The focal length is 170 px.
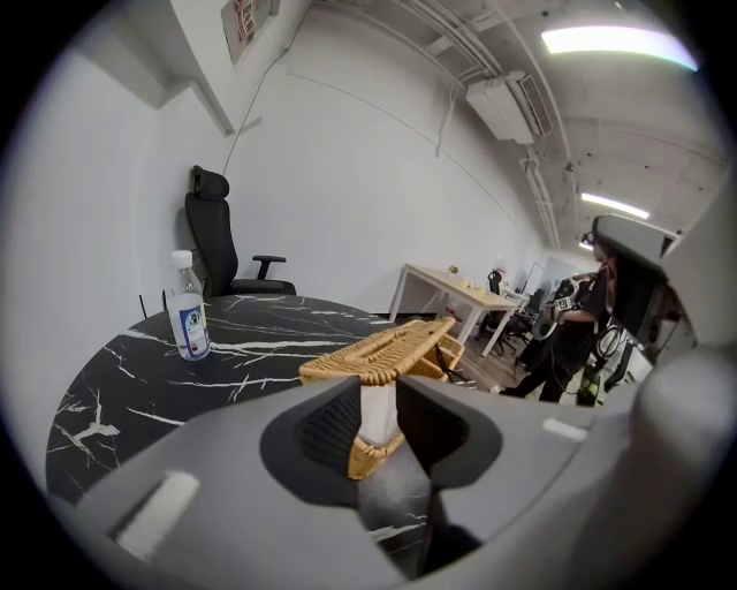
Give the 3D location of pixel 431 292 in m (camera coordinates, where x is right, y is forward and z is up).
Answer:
(0.828, 2.270, -0.014)

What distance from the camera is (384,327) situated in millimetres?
501

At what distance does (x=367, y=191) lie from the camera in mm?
1393

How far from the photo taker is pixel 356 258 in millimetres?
1595

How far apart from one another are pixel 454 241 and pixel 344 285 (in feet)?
5.08

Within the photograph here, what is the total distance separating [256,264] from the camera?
1213mm

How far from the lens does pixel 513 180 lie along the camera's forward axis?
2.26m

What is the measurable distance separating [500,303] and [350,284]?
1.40 metres

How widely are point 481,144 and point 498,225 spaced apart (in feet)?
4.42

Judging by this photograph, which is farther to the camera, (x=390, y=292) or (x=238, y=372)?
(x=390, y=292)

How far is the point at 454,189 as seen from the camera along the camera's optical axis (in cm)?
178.5

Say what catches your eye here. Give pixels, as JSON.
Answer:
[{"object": "lid", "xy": [380, 349]}, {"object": "white packet", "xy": [377, 406]}]

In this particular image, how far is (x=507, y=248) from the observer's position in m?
2.89

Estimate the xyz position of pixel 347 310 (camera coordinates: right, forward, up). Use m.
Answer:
(-0.074, 0.549, -0.063)

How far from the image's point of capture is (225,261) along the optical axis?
813mm

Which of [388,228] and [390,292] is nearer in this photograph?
[388,228]

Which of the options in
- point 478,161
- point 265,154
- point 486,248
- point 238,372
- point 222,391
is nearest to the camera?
point 222,391

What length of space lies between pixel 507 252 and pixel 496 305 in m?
2.60
